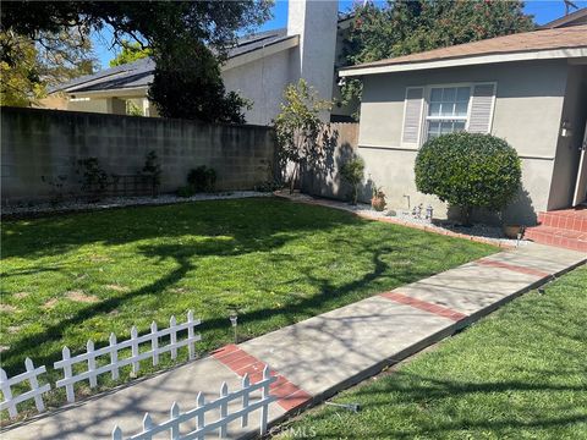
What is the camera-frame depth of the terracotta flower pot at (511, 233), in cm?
826.6
